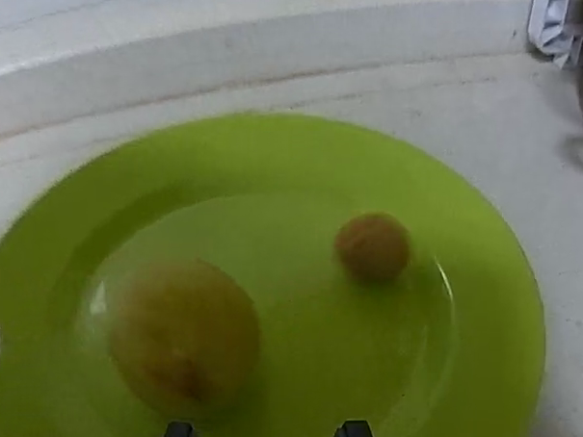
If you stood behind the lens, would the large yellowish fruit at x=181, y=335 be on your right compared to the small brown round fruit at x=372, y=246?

no

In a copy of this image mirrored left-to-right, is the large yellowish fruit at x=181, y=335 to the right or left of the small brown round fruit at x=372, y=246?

right

